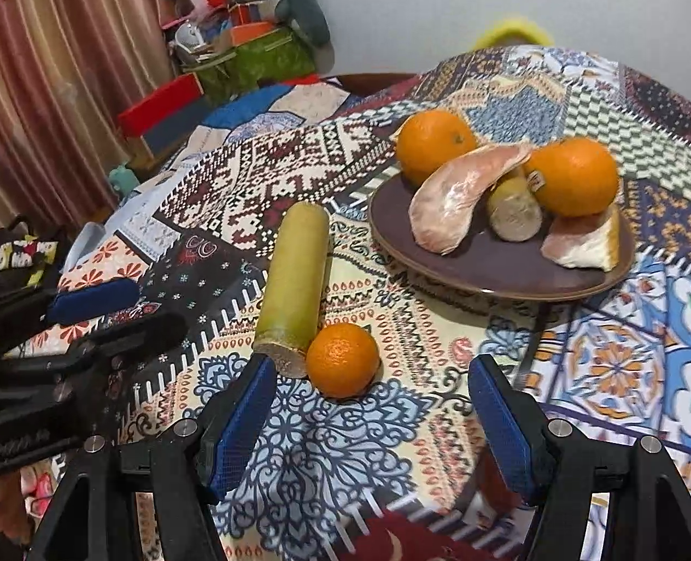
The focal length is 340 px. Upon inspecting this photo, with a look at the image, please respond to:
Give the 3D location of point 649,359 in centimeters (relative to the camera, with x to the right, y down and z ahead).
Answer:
(16.3, 4.4, 12.4)

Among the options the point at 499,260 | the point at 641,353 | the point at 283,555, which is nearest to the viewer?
the point at 283,555

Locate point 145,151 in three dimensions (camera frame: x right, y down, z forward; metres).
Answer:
(-0.633, -0.398, 0.872)

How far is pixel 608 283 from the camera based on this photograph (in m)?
0.138

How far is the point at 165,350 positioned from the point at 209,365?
0.064m

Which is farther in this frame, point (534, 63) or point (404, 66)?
point (404, 66)

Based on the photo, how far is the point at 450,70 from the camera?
46.7cm

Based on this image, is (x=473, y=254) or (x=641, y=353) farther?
(x=473, y=254)

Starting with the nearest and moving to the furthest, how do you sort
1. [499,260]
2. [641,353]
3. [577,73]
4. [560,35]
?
[641,353] < [499,260] < [577,73] < [560,35]

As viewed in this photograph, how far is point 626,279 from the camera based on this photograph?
0.514 feet

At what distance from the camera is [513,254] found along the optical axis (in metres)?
0.194

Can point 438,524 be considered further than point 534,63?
No

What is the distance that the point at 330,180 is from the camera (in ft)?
0.934

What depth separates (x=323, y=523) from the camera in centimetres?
11.5

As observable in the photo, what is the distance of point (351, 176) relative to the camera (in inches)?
11.33

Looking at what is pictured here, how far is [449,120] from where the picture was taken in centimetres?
22.7

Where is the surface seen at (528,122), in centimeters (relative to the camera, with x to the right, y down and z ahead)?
(19.8, -17.5, 30.3)

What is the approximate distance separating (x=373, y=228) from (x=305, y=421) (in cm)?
12.0

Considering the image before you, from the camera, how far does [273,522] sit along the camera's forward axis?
0.387 feet

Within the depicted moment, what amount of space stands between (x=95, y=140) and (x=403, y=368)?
1821mm

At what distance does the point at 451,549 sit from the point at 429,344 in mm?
105

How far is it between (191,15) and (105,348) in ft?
6.688

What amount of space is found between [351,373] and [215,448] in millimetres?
85
